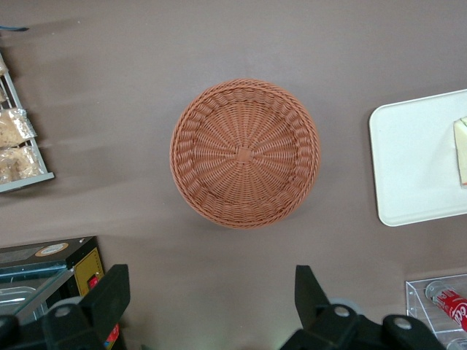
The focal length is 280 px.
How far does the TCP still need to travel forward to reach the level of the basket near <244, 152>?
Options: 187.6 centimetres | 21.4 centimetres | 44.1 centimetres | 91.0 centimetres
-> 44.1 centimetres
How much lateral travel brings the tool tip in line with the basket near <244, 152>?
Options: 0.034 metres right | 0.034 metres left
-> 0.034 metres right
